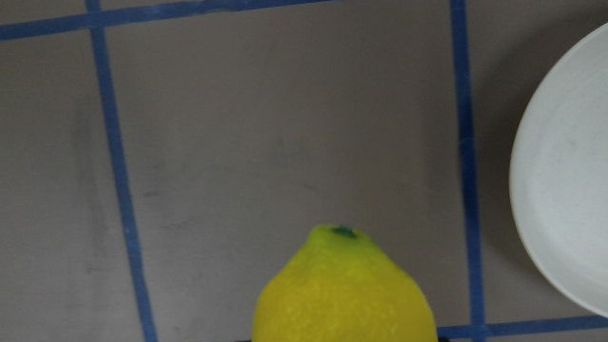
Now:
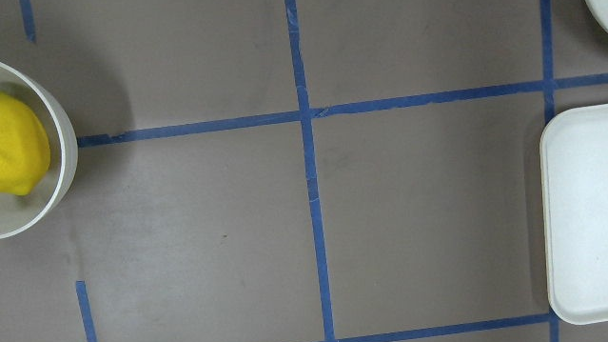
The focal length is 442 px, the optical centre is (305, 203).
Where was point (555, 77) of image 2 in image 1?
[487, 322]
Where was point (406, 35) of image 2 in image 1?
[282, 265]
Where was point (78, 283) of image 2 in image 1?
out of view
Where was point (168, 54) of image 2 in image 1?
out of view
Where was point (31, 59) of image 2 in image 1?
out of view
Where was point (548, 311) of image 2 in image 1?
out of view
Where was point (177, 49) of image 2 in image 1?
out of view
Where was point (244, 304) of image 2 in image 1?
out of view
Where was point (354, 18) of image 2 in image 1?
[212, 242]
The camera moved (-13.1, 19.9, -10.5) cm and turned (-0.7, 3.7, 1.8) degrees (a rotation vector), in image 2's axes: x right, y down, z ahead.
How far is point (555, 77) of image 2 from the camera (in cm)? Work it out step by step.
Same point in image 1: (487, 322)
Lens distortion: small
Corrected for the turn = (487, 322) rotated by (0.7, -3.7, -1.8) degrees = (457, 308)
Shift in y = 308 - 77 = 231 px
Pixels from centre = 308 - 203 = 105 px
Depth = (focal length · move down - pixels from centre · move ahead) / shift = (442 · 19.9 - 105 · (-10.5)) / 231 = (8795.8 - (-1102.5)) / 231 = 9898.3 / 231 = 42.8 cm
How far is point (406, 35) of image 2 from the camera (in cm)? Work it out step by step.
Same point in image 1: (282, 265)
Lens distortion: small
Corrected for the turn = (282, 265) rotated by (0.7, -3.7, -1.8) degrees = (255, 261)
Shift in y = 261 - 35 = 226 px
Pixels from centre = 261 - 203 = 58 px
Depth = (focal length · move down - pixels from centre · move ahead) / shift = (442 · 19.9 - 58 · (-10.5)) / 226 = (8795.8 - (-609)) / 226 = 9404.8 / 226 = 41.6 cm
